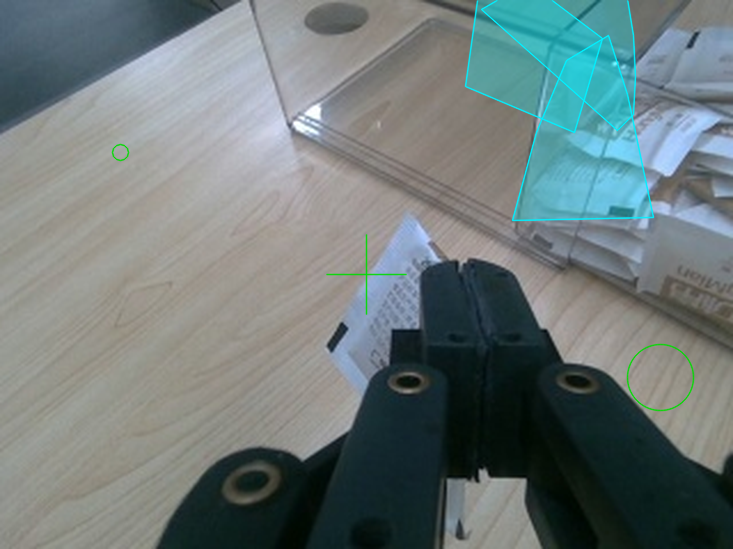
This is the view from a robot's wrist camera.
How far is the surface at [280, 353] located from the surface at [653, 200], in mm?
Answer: 168 millimetres
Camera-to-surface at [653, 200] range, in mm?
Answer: 188 millimetres
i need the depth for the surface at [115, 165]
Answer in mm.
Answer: 309 millimetres
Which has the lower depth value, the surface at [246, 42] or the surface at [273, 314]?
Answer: the surface at [273, 314]
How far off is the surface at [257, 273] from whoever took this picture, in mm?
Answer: 249 millimetres
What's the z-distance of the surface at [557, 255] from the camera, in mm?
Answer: 222 millimetres
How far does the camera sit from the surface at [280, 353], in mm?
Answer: 222 millimetres
